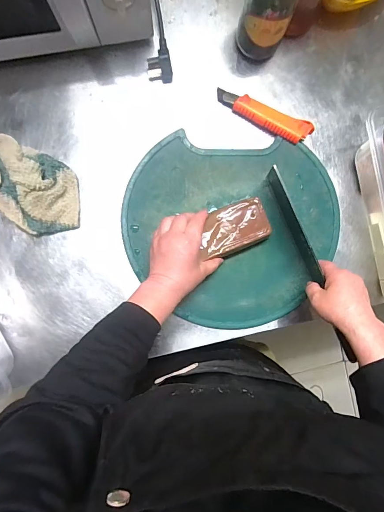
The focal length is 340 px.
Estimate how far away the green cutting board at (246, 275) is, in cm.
53.5
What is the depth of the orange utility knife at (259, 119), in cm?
52.5
